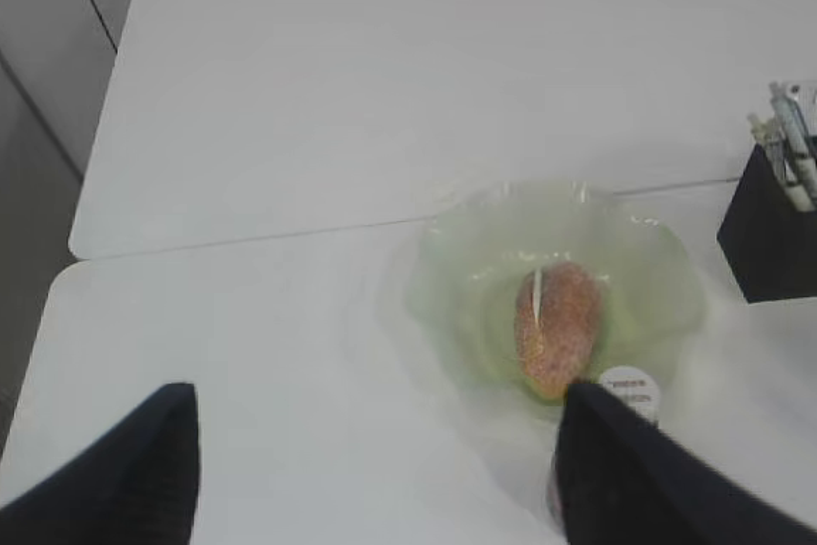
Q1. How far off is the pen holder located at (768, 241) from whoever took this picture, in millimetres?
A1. 523

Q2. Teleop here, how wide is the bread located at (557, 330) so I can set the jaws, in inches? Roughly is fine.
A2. 2

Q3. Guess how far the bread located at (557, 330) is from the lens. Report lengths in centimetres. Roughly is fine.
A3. 50

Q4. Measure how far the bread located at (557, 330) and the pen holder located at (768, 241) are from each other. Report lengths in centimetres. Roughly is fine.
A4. 18

